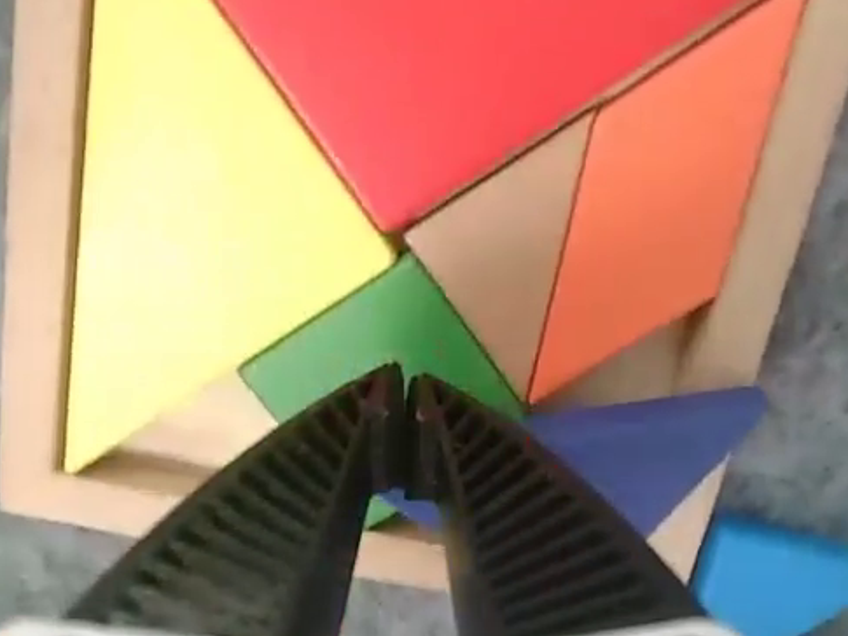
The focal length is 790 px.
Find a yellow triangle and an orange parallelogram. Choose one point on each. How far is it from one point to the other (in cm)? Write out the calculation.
Yellow triangle: pixel (186, 236), depth ~ 12.6 cm
Orange parallelogram: pixel (665, 184), depth ~ 12.1 cm
Difference in the image plane ~ 7.5 cm
Depth difference = 12.6 - 12.1 = 0.5 cm
Distance = sqrt(difference in the image plane**2 + depth difference**2) = sqrt(7.5**2 + 0.5**2) = 7.5 cm
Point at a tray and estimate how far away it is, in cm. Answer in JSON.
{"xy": [35, 200], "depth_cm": 12.5}
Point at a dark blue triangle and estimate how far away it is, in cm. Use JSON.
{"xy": [639, 446], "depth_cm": 12.1}
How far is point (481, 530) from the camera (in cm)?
9.6
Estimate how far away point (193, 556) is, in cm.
8.6
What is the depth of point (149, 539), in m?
0.088
